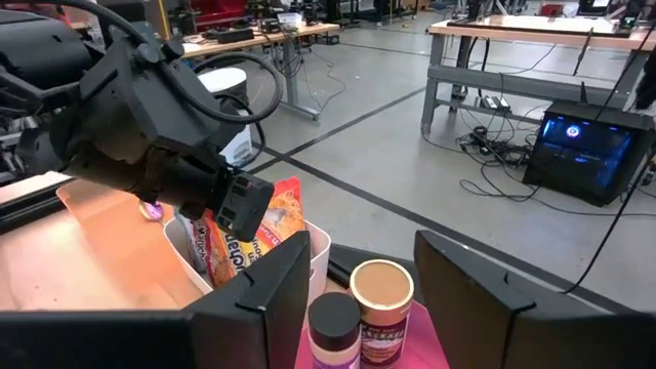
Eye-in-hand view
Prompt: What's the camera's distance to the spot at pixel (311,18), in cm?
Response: ~306.2cm

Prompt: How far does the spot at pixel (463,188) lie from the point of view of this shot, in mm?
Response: ~2119mm

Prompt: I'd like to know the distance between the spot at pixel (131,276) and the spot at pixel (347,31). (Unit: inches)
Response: ~259.2in

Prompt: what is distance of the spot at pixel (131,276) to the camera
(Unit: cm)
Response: ~46.9cm

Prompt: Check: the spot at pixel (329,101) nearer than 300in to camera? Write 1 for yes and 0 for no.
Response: 1

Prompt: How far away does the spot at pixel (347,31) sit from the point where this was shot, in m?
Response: ~6.253m

